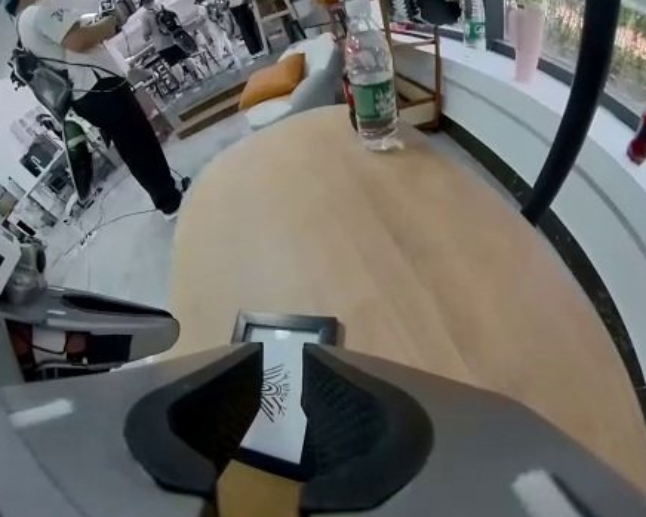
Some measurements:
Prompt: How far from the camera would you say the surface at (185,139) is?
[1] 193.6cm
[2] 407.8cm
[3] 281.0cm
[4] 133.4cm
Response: [1]

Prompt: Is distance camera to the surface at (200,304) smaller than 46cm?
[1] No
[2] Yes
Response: [2]

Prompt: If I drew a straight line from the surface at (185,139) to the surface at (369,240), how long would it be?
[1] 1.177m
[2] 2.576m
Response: [2]

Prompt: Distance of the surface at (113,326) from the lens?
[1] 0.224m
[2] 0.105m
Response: [2]

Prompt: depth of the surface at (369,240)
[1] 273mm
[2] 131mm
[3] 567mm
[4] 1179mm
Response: [1]

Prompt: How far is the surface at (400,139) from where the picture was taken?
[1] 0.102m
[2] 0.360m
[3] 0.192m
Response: [2]

